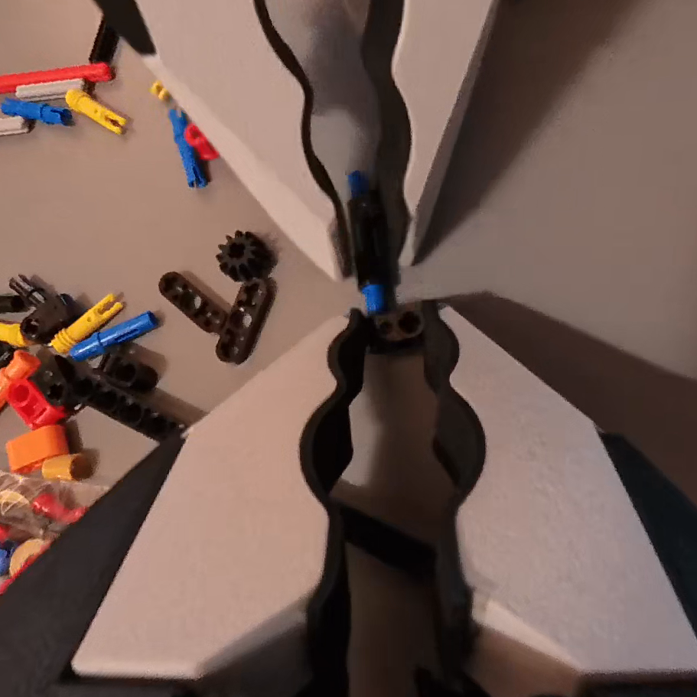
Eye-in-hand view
At what distance from the camera does the surface at [572, 167] appear?
Answer:
15.4 cm
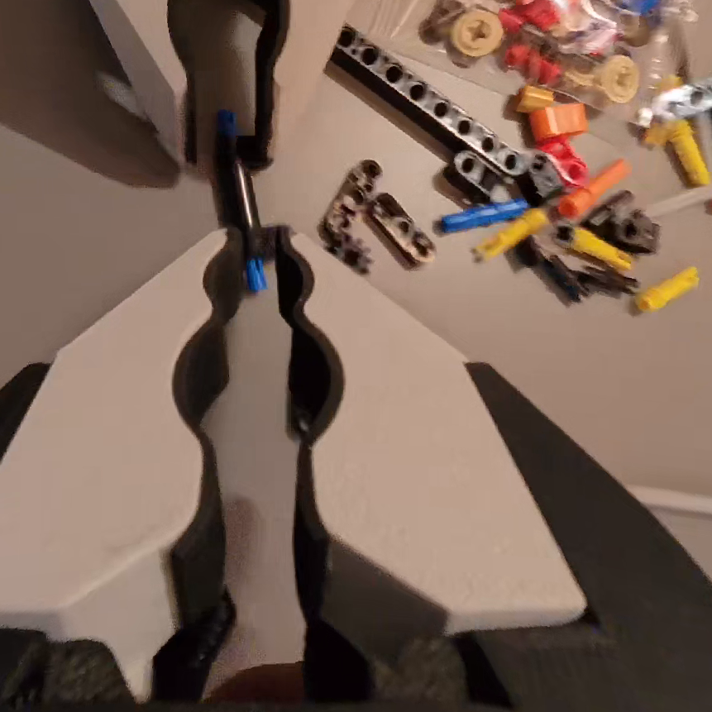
At what distance from the camera does the surface at [556, 296] appear?
Answer:
19.8 cm
